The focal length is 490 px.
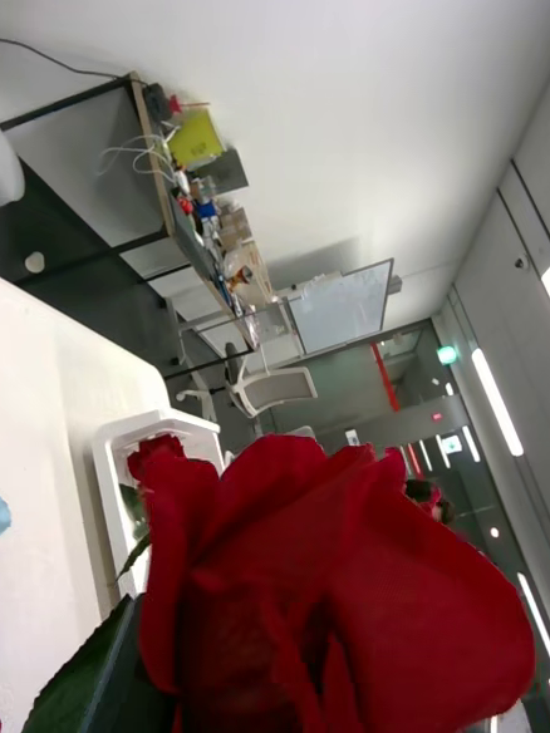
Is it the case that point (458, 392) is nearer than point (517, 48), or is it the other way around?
point (517, 48)

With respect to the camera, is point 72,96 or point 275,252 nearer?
point 72,96

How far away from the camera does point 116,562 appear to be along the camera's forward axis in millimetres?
577

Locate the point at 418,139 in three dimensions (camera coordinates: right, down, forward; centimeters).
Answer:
(83.3, -131.8, 283.1)

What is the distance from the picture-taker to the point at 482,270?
4435 mm

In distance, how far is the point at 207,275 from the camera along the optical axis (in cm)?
214.8

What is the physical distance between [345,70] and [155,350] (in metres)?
2.013

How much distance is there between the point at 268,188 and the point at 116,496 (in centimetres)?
254.8

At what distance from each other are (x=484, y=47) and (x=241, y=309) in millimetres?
1785

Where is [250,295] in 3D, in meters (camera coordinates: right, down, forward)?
(-0.142, -0.412, 2.853)

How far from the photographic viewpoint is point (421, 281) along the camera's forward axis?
4.759 metres

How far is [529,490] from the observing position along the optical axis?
4.869 metres

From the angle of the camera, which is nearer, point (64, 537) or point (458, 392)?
point (64, 537)

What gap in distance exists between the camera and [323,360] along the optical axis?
567.3 cm

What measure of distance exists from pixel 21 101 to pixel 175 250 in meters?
1.446

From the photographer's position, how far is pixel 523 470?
16.071 ft

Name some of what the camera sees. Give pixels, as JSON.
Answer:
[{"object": "bloom", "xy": [313, 614]}]

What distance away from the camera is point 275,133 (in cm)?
245.5
